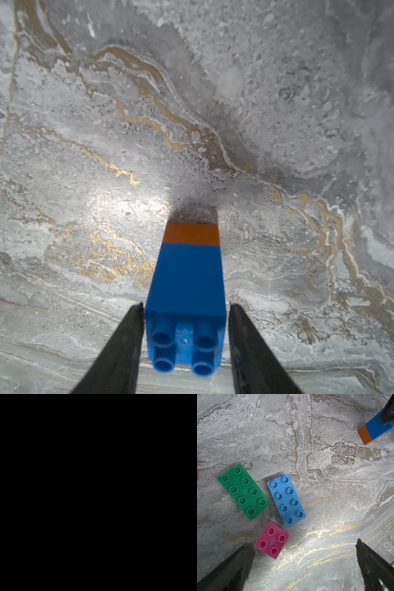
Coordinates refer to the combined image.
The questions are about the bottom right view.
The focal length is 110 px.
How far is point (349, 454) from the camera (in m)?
0.211
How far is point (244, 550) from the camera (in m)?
0.085
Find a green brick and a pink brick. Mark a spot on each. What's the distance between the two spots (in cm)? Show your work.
Green brick: pixel (243, 491), depth: about 13.7 cm
Pink brick: pixel (272, 540), depth: about 13.9 cm
Gap in the image plane: about 6.7 cm
Depth gap = 13.9 - 13.7 = 0.2 cm
Straight-line distance = sqrt(gap in the image plane^2 + depth gap^2) = sqrt(6.7^2 + 0.2^2) = 6.7 cm
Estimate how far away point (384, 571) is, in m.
0.067
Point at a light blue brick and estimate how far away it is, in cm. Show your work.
Position in the image: (286, 500)
Edge pixels: (277, 478), (296, 522)
Span in pixels = sqrt((296 - 277)^2 + (522 - 478)^2) = 48 px
Physical span: about 6.4 cm
Depth = focal length * physical span / span in pixels = 110 * 6.4 / 48 = 14.7 cm
